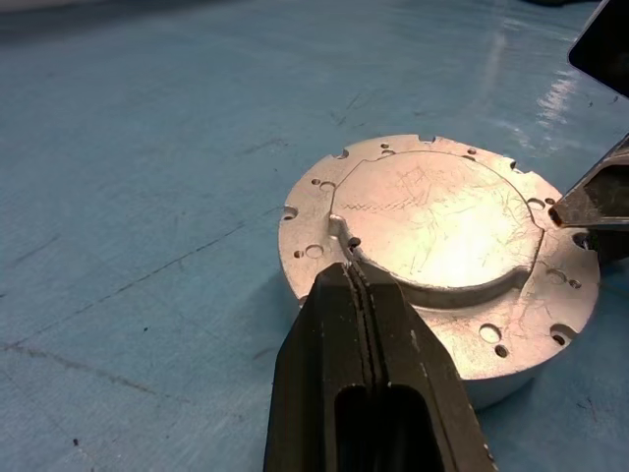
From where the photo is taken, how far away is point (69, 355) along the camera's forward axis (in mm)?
125

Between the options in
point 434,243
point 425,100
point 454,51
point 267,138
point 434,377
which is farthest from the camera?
point 454,51

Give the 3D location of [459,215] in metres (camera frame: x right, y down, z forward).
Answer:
(0.047, -0.008, 0.122)

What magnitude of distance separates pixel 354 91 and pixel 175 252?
0.677ft

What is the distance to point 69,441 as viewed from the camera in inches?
4.16

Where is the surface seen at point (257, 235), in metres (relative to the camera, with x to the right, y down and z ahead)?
(-0.024, -0.002, 0.172)

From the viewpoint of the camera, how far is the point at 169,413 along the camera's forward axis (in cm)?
11.3

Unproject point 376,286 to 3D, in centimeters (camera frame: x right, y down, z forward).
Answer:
(1.4, 1.0, 8.5)

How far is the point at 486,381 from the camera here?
0.094 m

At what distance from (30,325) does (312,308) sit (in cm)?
11.2

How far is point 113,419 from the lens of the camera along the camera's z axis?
11.0cm

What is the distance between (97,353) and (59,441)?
27 mm

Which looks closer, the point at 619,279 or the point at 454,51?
the point at 619,279

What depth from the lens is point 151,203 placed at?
186 mm

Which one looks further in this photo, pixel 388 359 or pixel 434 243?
pixel 434 243

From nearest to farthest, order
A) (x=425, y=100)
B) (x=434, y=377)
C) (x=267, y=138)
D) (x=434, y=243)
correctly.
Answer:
(x=434, y=377)
(x=434, y=243)
(x=267, y=138)
(x=425, y=100)

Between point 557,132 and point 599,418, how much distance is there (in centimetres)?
21.0

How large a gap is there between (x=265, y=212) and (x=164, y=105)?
0.475 ft

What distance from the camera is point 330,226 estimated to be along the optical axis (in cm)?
12.2

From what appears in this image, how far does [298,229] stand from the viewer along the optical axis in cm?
12.3

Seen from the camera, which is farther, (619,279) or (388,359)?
(619,279)

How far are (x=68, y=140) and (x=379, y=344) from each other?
0.793ft

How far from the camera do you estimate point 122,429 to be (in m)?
0.109
